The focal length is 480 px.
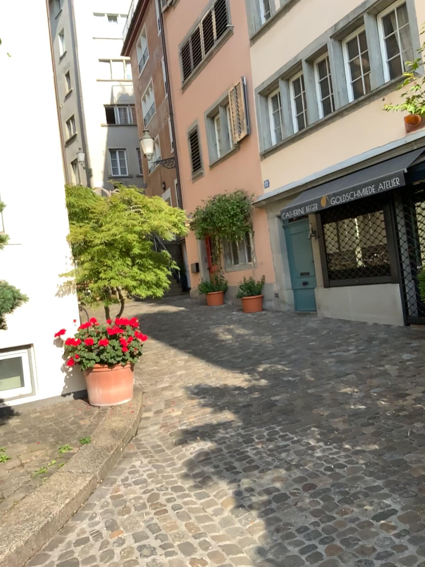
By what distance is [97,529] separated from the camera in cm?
262

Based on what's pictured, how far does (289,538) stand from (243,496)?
19.6 inches

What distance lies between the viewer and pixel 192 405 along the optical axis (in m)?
4.65

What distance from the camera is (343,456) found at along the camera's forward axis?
10.5 ft

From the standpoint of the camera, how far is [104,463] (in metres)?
3.44

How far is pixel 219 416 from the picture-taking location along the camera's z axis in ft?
14.0

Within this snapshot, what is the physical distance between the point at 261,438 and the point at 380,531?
1.40 meters

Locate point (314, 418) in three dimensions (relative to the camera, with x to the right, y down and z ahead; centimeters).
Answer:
(84, 113, 395)

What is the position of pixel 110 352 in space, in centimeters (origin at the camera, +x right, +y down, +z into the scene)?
(-101, 69, 469)

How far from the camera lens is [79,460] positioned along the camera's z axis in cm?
342

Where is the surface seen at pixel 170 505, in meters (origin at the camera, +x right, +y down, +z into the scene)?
(-0.25, 1.32, 2.82)

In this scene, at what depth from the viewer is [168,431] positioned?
4012mm

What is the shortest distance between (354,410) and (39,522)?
8.50ft

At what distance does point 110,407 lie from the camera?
15.7 feet

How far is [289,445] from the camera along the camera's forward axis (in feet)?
11.4
